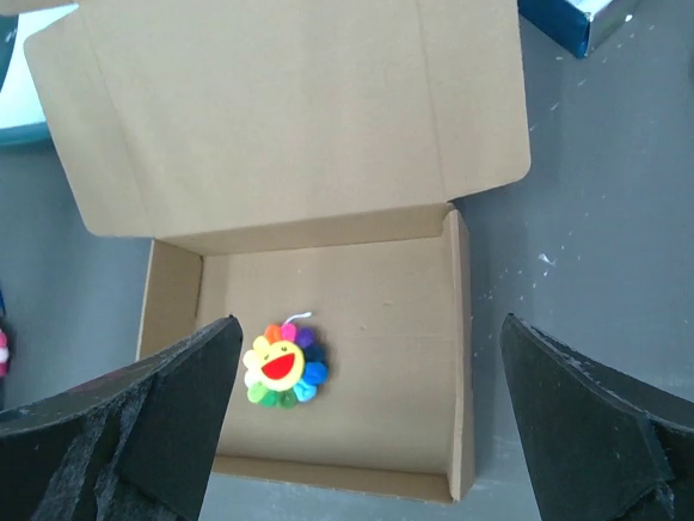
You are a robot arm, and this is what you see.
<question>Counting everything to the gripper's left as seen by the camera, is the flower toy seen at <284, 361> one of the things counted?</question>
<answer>Yes.</answer>
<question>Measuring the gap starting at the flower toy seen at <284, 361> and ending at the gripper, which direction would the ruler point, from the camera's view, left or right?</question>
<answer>Right.</answer>
